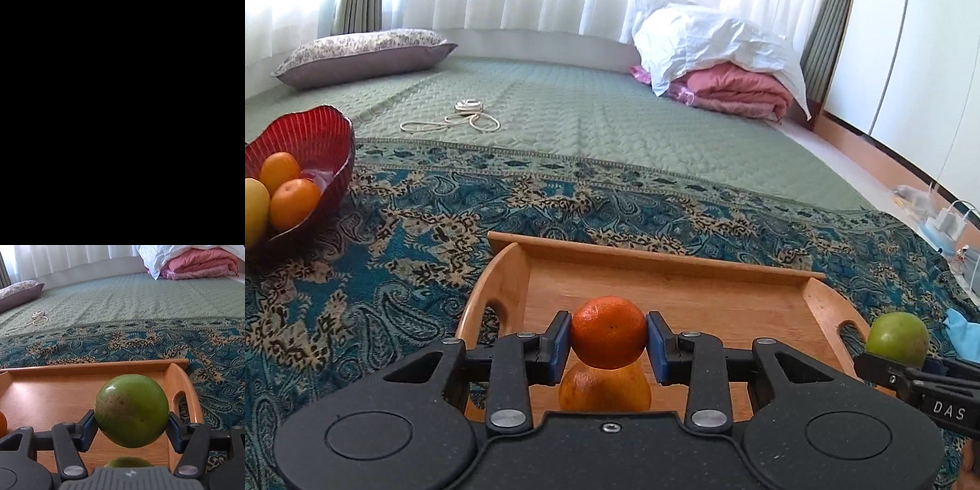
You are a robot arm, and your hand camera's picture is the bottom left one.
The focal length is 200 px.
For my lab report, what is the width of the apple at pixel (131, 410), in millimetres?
45 mm
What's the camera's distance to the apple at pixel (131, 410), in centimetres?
10.9 cm
